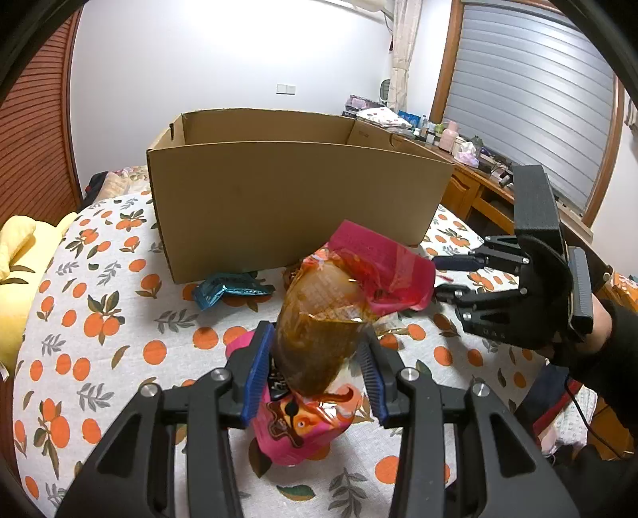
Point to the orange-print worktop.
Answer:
(79, 318)

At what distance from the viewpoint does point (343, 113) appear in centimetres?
203.5

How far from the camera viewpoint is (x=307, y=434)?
3.20 inches

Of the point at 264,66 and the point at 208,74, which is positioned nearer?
the point at 208,74

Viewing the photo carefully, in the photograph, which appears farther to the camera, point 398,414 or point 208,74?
point 208,74

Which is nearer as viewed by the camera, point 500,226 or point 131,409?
point 131,409

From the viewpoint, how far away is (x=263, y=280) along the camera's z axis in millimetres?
224

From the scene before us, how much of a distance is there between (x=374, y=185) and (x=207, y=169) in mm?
144

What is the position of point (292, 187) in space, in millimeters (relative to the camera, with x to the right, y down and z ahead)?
(-19, -59, 181)

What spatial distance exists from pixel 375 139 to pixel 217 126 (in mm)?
251

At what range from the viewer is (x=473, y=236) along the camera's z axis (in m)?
0.386

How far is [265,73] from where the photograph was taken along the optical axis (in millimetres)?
1535

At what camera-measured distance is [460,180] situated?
3.995 ft

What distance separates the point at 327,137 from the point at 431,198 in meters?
0.233

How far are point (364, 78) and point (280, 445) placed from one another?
2661mm

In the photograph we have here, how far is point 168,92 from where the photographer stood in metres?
1.269

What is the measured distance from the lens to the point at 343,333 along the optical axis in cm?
8.8

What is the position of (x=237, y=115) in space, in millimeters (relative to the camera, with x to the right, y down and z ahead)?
(-123, -229, 312)
